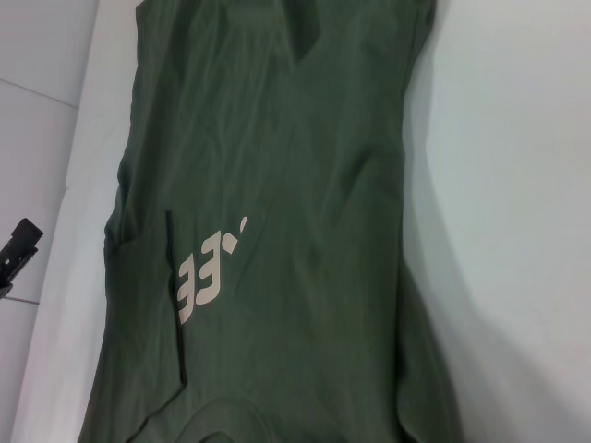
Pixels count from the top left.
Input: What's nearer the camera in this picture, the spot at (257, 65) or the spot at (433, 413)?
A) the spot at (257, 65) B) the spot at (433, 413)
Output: B) the spot at (433, 413)
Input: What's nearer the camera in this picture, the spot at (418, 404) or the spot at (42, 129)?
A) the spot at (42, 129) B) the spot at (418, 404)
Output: B) the spot at (418, 404)
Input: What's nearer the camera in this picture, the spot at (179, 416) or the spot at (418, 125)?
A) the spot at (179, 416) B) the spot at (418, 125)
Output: B) the spot at (418, 125)
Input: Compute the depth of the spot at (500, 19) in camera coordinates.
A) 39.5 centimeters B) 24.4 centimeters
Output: B) 24.4 centimeters
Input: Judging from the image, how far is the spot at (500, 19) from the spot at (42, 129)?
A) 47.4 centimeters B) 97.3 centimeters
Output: B) 97.3 centimeters
